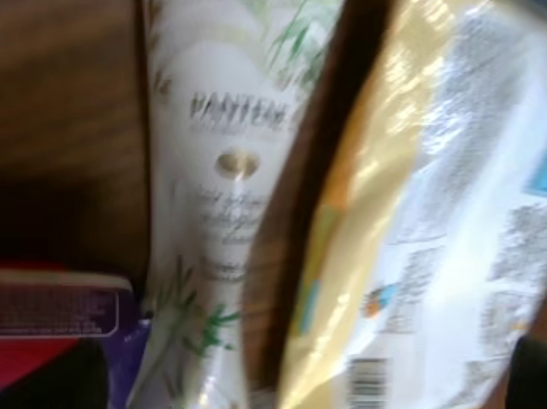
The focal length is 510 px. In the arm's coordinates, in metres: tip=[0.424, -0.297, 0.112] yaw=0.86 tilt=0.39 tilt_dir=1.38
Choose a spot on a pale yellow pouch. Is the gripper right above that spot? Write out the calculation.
Pale yellow pouch: at (441, 227)
Going straight down, the gripper lands at: (221, 241)
Gap right in the picture ~ 0.089 m
Gap up in the picture ~ -0.009 m, after correcting for the viewing angle (in raw pixels, the point is above the landing spot)
Picture right, in the arm's axes = (cos(yaw), sin(yaw)) = (cos(0.86), sin(0.86)) = (0.652, 0.758)
Picture up, in the arm's axes = (-sin(yaw), cos(yaw)) = (-0.758, 0.652)
Move = gap right * picture right + gap up * picture up = 0.089 * (0.652, 0.758) + (-0.009) * (-0.758, 0.652) = (0.065, 0.062) m
Goal = tip + move = (0.424, -0.297) + (0.065, 0.062) = (0.489, -0.235) m
Length of the move = sqrt(0.065**2 + 0.062**2) = 0.090 m
Lined up (within 0.02 m)? 0.090 >= 0.02, so no
